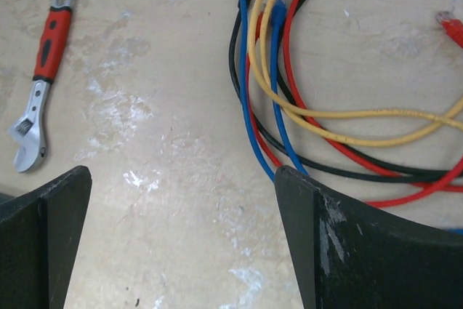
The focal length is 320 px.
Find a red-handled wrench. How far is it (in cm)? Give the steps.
Pixel: (27, 132)
Opposite edges: (22, 171), (53, 0)
Size in the image = sqrt((53 - 22)^2 + (171 - 0)^2) = 174 px
Physical size ≈ 23.8 cm
Distance = focal length * physical size / size in the image = 320 * 23.8 / 174 = 43.8 cm
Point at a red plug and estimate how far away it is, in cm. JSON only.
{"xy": [459, 33], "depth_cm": 26.7}
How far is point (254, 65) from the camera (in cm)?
29.1
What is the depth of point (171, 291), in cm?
32.1
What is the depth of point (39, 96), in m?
0.413
